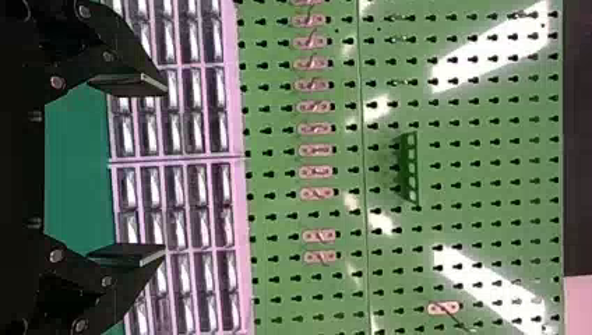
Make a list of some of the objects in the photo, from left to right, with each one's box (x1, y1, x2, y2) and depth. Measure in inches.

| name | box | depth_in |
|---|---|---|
| silver metal part | [120, 169, 137, 208] | 21.0 |
| silver metal part | [120, 212, 140, 243] | 20.9 |
| silver metal part | [142, 168, 161, 208] | 21.1 |
| silver metal part | [149, 212, 165, 244] | 21.2 |
| silver metal part | [194, 209, 211, 248] | 21.3 |
| silver metal part | [207, 295, 218, 331] | 21.7 |
| silver metal part | [218, 208, 235, 247] | 21.3 |
| silver metal part | [221, 165, 232, 204] | 21.1 |
| silver metal part | [230, 293, 240, 331] | 21.8 |
| green pegboard | [237, 0, 563, 335] | 27.6 |

